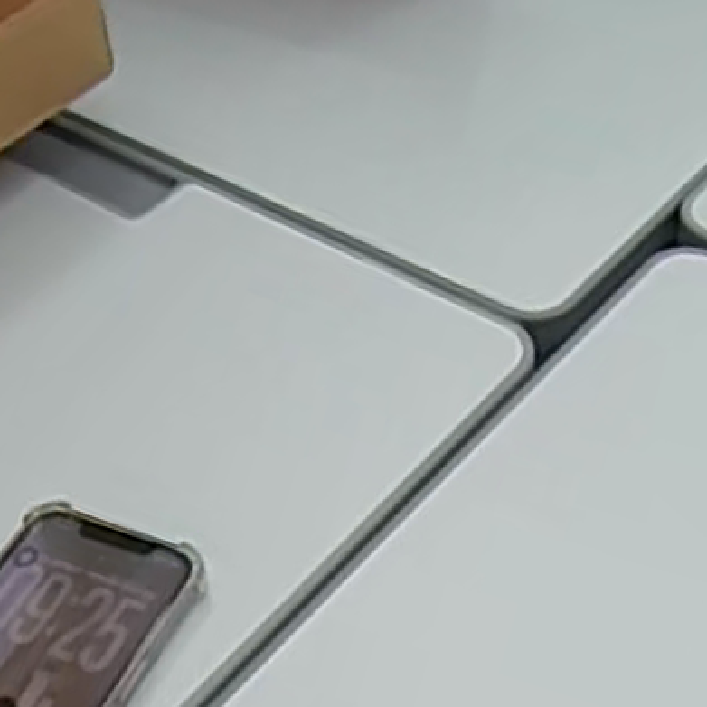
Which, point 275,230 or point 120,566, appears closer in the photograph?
point 120,566

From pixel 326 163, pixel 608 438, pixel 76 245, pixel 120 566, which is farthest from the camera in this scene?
pixel 326 163

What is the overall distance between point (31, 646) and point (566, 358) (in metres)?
0.251

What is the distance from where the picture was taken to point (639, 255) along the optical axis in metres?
0.630

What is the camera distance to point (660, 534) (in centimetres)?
55.0

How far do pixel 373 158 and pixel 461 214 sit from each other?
0.061m

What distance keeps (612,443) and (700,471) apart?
3.8 cm

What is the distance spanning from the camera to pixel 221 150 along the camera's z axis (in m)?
0.755

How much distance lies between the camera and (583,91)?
808 millimetres

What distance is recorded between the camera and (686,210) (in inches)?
25.49

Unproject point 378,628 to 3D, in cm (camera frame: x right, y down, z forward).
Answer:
(1.0, 10.3, 50.3)

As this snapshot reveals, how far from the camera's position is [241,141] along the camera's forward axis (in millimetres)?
759

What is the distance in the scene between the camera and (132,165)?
713 millimetres

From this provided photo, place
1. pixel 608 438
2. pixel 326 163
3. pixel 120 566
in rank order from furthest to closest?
pixel 326 163, pixel 608 438, pixel 120 566

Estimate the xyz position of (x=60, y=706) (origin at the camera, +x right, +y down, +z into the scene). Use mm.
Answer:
(-102, 123, 471)

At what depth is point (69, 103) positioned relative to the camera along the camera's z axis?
2.379 ft

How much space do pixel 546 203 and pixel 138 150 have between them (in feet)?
0.776

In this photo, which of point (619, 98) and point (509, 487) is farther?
point (619, 98)

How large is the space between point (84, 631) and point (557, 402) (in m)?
0.217

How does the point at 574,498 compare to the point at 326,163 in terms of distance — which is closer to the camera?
the point at 574,498

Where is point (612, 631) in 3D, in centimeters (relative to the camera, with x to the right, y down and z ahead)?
(10.1, 10.8, 52.1)

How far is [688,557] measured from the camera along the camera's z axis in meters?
0.545
